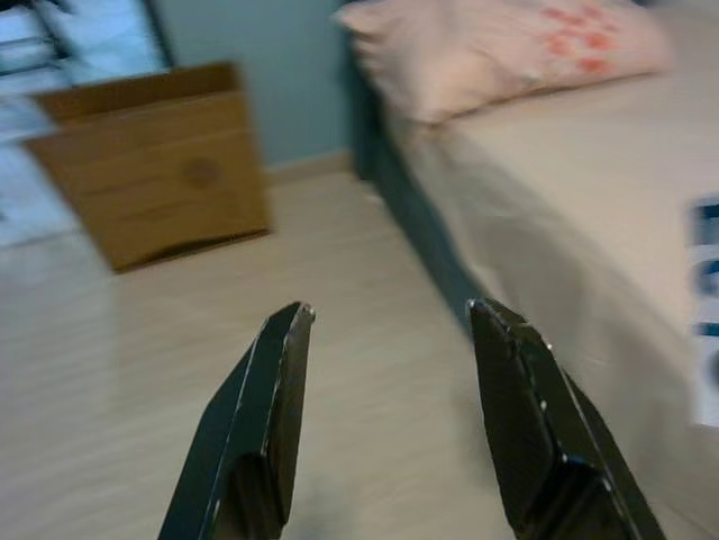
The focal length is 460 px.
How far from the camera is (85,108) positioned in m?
0.96

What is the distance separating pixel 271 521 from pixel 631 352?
0.59m

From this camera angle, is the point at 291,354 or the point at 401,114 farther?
the point at 401,114

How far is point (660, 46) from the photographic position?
0.91 metres

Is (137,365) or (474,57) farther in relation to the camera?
(137,365)

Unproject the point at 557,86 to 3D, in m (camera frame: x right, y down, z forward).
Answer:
(0.366, -0.349, 0.881)

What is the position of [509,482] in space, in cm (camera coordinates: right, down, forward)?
(2.5, 3.8, 8.1)

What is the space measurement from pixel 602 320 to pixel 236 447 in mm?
609

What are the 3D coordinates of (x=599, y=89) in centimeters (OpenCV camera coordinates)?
(45.2, -34.8, 89.5)

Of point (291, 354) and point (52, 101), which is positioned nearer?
point (291, 354)

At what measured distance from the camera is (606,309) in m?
0.58

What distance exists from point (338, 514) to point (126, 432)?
0.44 m

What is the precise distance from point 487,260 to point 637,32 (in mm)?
544

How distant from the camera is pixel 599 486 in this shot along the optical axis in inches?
2.54

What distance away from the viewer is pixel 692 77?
0.91 m

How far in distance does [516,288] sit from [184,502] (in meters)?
0.75

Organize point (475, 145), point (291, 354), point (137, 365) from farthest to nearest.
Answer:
point (137, 365) → point (475, 145) → point (291, 354)

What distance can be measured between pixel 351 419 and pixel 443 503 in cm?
22.2

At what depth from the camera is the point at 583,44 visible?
0.85m

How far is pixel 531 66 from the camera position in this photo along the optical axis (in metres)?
0.83

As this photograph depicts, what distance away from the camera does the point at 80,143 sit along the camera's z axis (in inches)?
33.79

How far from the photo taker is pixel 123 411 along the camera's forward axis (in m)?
0.92

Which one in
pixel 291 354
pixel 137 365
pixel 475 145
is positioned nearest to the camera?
pixel 291 354
